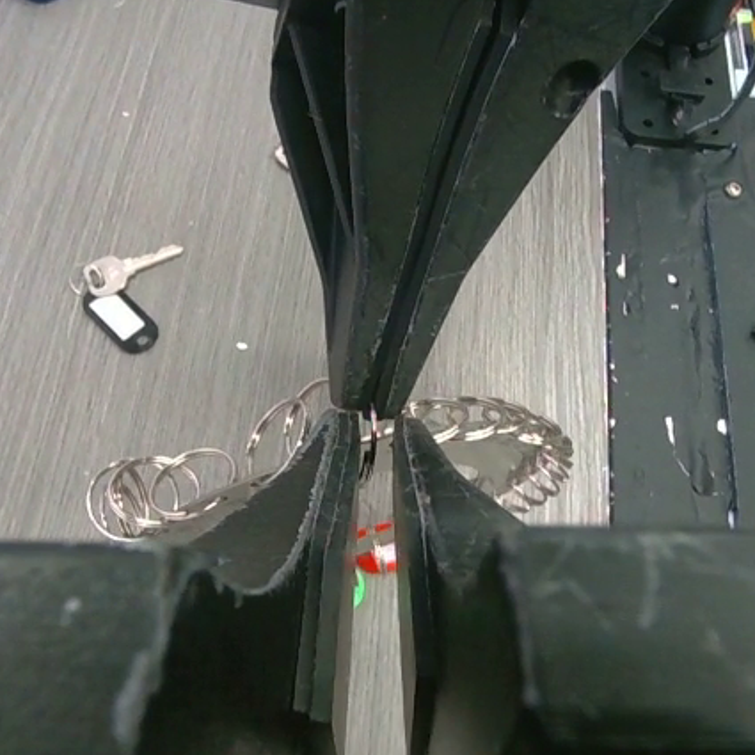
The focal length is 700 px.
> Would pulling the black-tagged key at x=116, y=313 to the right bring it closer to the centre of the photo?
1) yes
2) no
1) yes
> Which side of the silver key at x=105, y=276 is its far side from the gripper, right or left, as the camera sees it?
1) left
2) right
1) left
